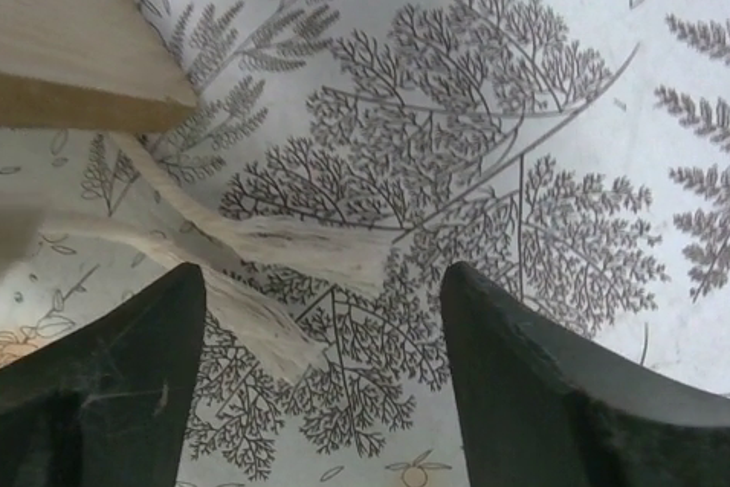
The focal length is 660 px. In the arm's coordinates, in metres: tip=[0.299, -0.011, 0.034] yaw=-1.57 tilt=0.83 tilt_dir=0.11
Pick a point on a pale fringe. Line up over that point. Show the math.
Pale fringe: pixel (335, 254)
Spot straight below the gripper: (336, 258)
Offset right in the image ≈ 0.000 m
Offset up in the image ≈ 0.001 m
Image right, in the arm's axes = (cos(yaw), sin(yaw)) = (cos(-1.57), sin(-1.57)) = (0.001, -1.000)
Image up, in the arm's axes = (-sin(yaw), cos(yaw)) = (1.000, 0.001)
Move = offset right × image right + offset up × image up = 0.000 × (0.001, -1.000) + 0.001 × (1.000, 0.001) = (0.001, 0.000) m
Target = tip + move = (0.299, -0.011) + (0.001, 0.000) = (0.300, -0.011) m
Length of the move = √(0.001² + 0.000²) = 0.001 m
Lined up already (within 0.02 m)? 0.001 < 0.02, so yes
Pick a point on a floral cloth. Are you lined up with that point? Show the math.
Floral cloth: pixel (568, 48)
Spot straight below the gripper: (336, 258)
Offset right in the image ≈ 0.060 m
Offset up in the image ≈ 0.055 m
Image right, in the arm's axes = (cos(yaw), sin(yaw)) = (cos(-1.57), sin(-1.57)) = (0.001, -1.000)
Image up, in the arm's axes = (-sin(yaw), cos(yaw)) = (1.000, 0.001)
Move = offset right × image right + offset up × image up = 0.060 × (0.001, -1.000) + 0.055 × (1.000, 0.001) = (0.055, -0.060) m
Target = tip + move = (0.299, -0.011) + (0.055, -0.060) = (0.354, -0.071) m
Length of the move = √(0.055² + (-0.060)²) = 0.081 m
Lined up (within 0.02 m)? 0.081 ≥ 0.02, so no
